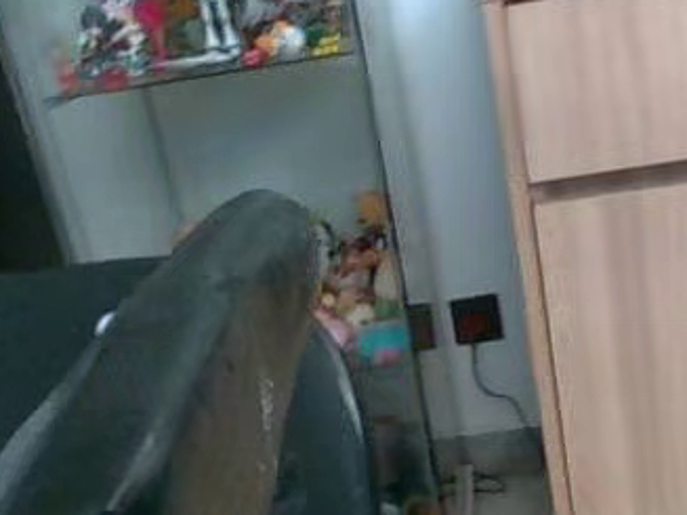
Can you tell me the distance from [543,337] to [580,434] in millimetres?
109

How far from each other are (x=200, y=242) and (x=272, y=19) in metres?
0.957

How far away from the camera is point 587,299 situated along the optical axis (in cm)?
73.5

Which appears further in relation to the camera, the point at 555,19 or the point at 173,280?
the point at 555,19

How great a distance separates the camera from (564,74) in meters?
0.663

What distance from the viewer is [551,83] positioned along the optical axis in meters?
0.667

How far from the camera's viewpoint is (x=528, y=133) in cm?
68.6

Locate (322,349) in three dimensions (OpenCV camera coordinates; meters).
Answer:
(-0.011, 0.055, 0.515)

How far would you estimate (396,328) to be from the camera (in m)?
1.042

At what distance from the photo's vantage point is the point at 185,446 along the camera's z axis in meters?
0.064

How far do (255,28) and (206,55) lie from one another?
6.5cm

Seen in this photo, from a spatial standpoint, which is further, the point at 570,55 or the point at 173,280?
the point at 570,55

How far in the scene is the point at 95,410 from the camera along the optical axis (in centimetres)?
6.5

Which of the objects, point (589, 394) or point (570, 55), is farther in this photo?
point (589, 394)

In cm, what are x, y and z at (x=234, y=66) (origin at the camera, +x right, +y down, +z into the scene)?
(-11.9, -21.4, 96.6)

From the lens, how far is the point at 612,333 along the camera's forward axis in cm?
74.4
